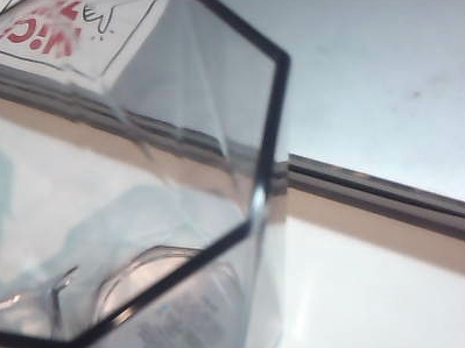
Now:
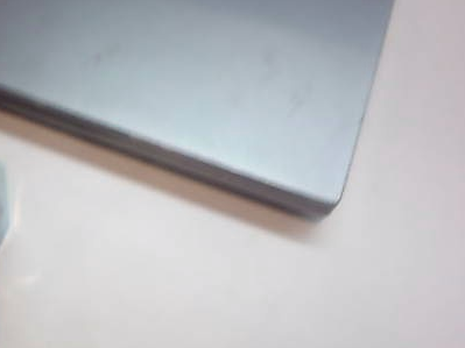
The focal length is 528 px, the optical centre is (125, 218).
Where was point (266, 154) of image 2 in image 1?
out of view
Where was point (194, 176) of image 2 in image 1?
out of view
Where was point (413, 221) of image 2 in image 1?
out of view
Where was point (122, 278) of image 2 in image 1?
out of view
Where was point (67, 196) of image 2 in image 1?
[375, 305]
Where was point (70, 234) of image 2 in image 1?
out of view
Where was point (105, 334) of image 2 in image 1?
out of view
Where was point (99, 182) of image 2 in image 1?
[426, 283]
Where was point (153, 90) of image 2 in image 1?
out of view
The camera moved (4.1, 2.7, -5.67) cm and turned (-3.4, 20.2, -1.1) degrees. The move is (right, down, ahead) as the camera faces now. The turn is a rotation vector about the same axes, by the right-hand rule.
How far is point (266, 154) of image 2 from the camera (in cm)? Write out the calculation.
In image 1: out of view, so can't triangulate
Estimated depth ≈ 22.5 cm
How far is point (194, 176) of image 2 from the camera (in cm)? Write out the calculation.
In image 1: out of view, so can't triangulate
Estimated depth ≈ 24.2 cm
